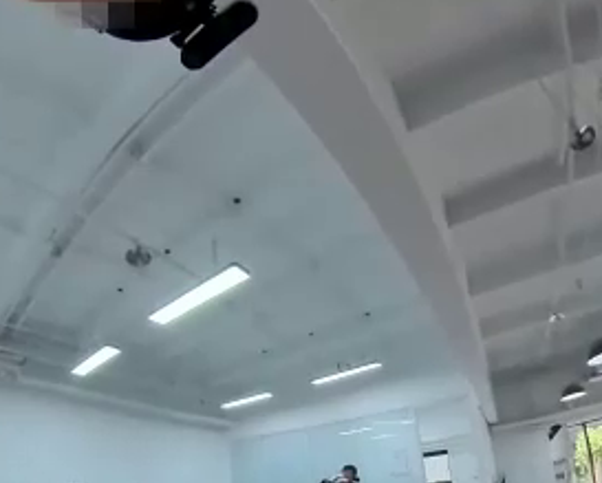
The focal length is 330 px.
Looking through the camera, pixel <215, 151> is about 8.9 ft away.
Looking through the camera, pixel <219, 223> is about 10.8 ft away.
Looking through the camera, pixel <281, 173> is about 9.7 ft away.
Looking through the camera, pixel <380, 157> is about 4.0 ft away.
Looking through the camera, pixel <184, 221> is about 10.5 ft away.
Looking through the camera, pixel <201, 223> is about 10.7 ft away.
